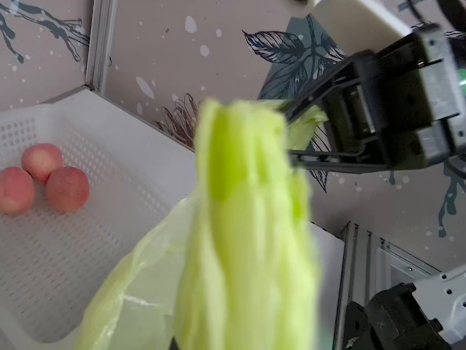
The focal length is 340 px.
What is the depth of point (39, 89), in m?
0.806
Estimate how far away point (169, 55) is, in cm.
81.6
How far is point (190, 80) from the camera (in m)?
0.819
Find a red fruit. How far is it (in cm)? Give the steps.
Location: (68, 185)
Opposite edges: (46, 186), (89, 193)
Size in pixels = sqrt((89 - 46)**2 + (193 - 186)**2) = 44 px
Real size ~ 6.7 cm
Depth = focal length * real size / size in pixels = 340 * 6.7 / 44 = 51.8 cm
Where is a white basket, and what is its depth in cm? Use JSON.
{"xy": [34, 263], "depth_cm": 48.1}
